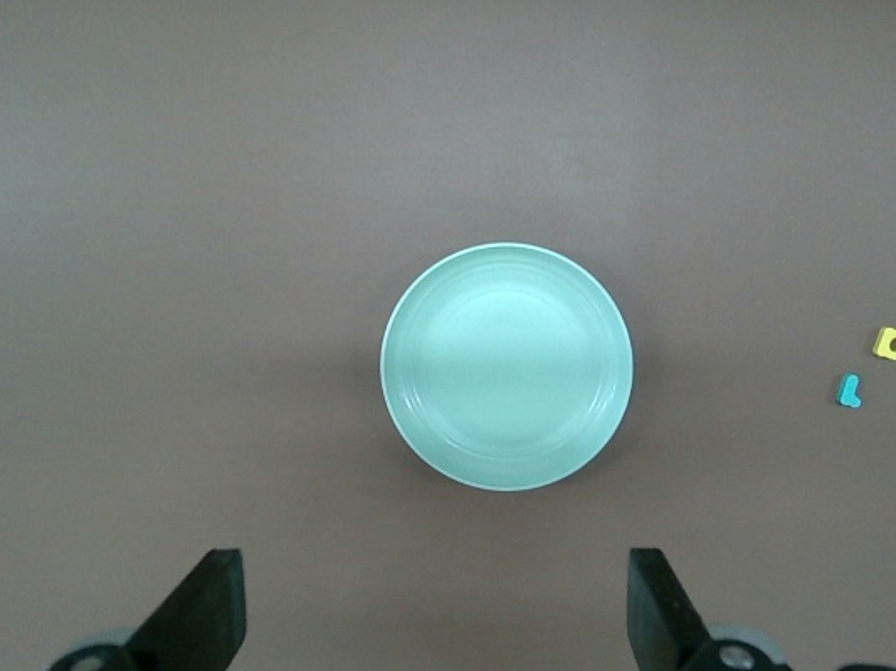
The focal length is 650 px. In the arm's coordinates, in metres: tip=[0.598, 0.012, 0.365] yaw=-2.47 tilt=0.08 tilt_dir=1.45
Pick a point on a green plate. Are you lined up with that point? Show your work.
Green plate: at (505, 350)
Going straight down, the gripper lands at: (491, 329)
Error right in the picture ≈ 0.011 m
Error up in the picture ≈ -0.017 m
Picture right, in the arm's axes = (cos(yaw), sin(yaw)) = (cos(-2.47), sin(-2.47)) = (-0.783, -0.622)
Picture up, in the arm's axes = (-sin(yaw), cos(yaw)) = (0.622, -0.783)
Move = error right × picture right + error up × picture up = 0.011 × (-0.783, -0.622) + (-0.017) × (0.622, -0.783) = (-0.019, 0.006) m
New position = tip + move = (0.598, 0.012) + (-0.019, 0.006) = (0.579, 0.018) m
Length of the move = √((-0.019)² + 0.006²) = 0.01992 m
Lined up (within 0.02 m)? 0.01992 < 0.02, so yes
